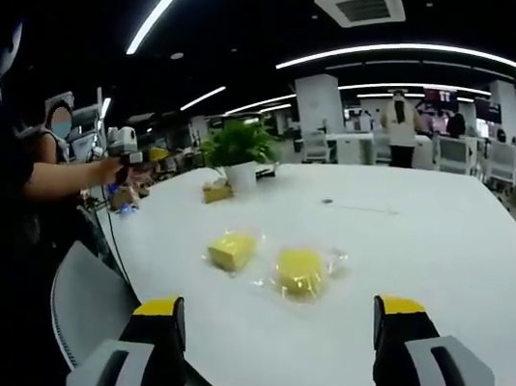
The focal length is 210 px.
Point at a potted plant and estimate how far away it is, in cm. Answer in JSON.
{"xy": [241, 146], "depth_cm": 84.2}
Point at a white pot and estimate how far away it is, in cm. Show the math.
Pixel: (241, 175)
Endpoints: (228, 181), (255, 175)
Size in the image = sqrt((255 - 228)^2 + (181 - 175)^2) = 28 px
True size ≈ 12.4 cm
Distance from the camera = focal length * true size / size in the image = 210 * 12.4 / 28 = 93.0 cm
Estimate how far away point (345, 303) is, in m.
0.280
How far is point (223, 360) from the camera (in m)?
0.212
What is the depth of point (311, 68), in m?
4.489
